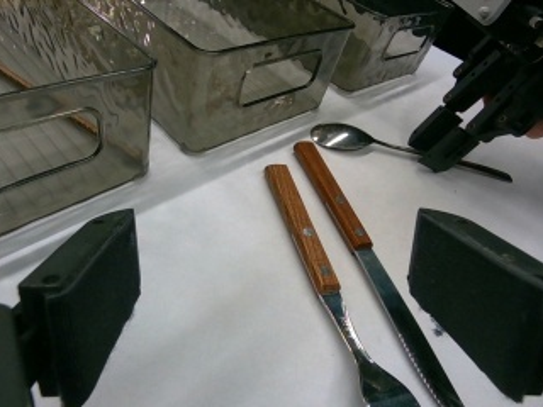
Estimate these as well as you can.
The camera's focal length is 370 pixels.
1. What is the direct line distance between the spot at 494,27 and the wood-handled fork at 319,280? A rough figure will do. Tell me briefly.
About 20 cm apart.
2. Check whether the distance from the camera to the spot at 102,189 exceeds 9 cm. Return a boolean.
True
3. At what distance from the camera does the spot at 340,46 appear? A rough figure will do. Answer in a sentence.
It's 29 cm away.
